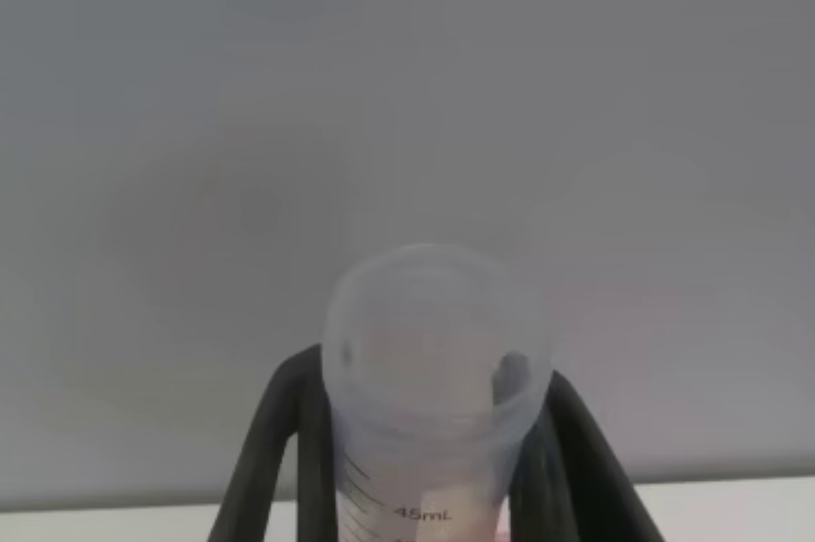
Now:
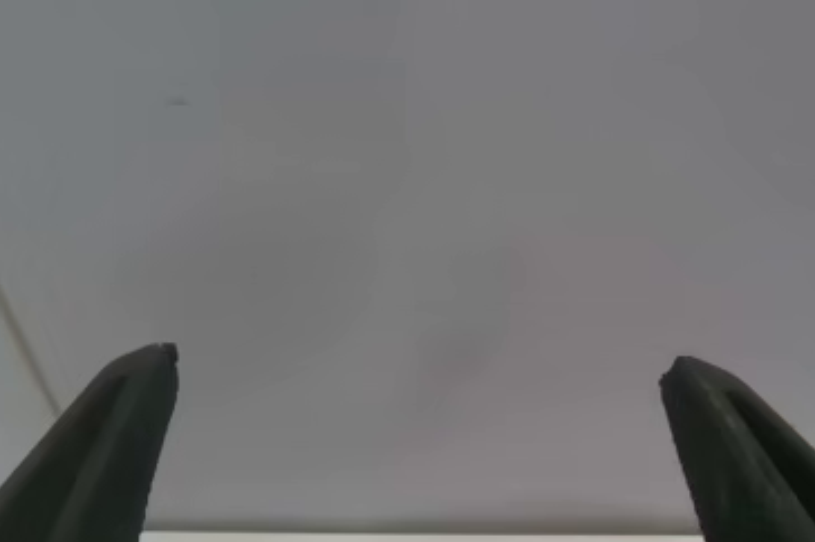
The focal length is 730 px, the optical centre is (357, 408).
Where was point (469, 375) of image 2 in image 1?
[270, 306]
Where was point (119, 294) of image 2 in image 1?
out of view
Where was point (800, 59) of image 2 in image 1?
out of view
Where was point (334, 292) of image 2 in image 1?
[62, 204]
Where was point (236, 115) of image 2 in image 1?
out of view
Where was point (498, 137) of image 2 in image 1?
out of view
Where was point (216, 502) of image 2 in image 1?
[19, 478]
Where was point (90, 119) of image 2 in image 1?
out of view
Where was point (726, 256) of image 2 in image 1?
[566, 124]
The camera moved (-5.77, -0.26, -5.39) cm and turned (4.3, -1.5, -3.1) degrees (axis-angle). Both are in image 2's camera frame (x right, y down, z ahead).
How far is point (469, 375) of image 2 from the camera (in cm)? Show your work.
In image 1: (270, 306)
Lens distortion: small
With the camera's turn undone = (270, 306) rotated by (-4.3, 1.5, 3.1) degrees = (294, 358)
Parallax in x = 294 - 469 = -175 px
Pixels from centre = 294 - 357 = -63 px
Depth = (focal length * move right - pixels from centre * move ahead) / parallax = (730 * (-5.77) - (-63) * (-5.39)) / (-175) = (-4212.1 - 339.57) / (-175) = -4551.67 / (-175) = 26.0 cm
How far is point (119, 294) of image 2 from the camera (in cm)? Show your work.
In image 1: out of view, so can't triangulate
Depth by eye ≈ 24.2 cm
